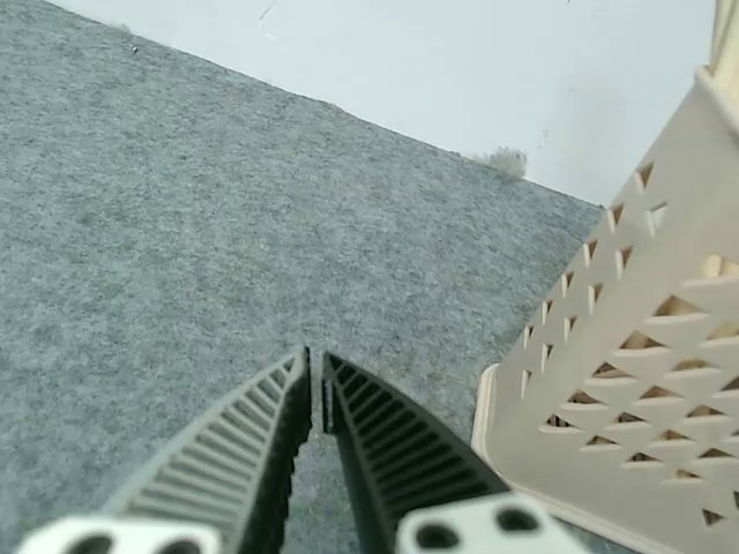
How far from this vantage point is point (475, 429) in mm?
242

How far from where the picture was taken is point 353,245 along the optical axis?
1.024 feet

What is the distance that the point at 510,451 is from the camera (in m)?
0.217

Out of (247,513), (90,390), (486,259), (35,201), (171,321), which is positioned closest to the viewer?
(247,513)

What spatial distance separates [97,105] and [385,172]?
19.5cm

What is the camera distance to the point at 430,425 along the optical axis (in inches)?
3.76

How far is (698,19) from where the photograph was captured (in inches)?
12.74

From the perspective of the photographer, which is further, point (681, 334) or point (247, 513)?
point (681, 334)

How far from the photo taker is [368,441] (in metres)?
0.095

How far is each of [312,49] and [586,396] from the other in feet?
1.043

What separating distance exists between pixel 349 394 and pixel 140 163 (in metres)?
0.259

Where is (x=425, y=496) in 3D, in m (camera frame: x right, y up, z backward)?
(0.009, -0.034, -0.080)

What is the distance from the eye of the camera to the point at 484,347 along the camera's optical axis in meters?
0.282

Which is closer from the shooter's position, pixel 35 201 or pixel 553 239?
pixel 35 201

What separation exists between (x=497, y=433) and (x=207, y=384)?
0.127m

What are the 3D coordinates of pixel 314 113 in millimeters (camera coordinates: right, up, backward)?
(-41, 127, -406)

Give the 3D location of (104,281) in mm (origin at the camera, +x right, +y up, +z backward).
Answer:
(-125, -2, -248)

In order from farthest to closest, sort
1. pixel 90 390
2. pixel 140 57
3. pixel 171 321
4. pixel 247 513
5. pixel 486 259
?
pixel 140 57 → pixel 486 259 → pixel 171 321 → pixel 90 390 → pixel 247 513

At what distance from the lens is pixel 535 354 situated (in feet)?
0.701

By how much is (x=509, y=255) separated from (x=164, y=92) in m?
0.267

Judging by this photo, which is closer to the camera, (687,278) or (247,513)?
(247,513)

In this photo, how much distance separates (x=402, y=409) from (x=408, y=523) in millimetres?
31

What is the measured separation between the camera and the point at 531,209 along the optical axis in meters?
0.392
